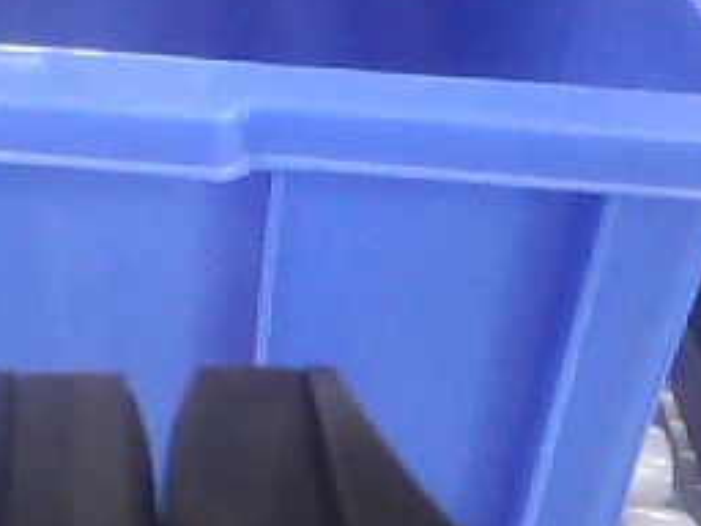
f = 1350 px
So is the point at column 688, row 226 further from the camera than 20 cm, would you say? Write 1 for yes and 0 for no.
1
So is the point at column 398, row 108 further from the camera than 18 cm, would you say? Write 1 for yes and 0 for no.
1
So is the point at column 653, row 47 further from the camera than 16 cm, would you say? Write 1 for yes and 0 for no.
1
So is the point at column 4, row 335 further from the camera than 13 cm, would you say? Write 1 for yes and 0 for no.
1
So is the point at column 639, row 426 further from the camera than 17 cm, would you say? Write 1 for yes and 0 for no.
1
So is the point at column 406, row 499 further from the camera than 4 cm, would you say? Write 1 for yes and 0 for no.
1
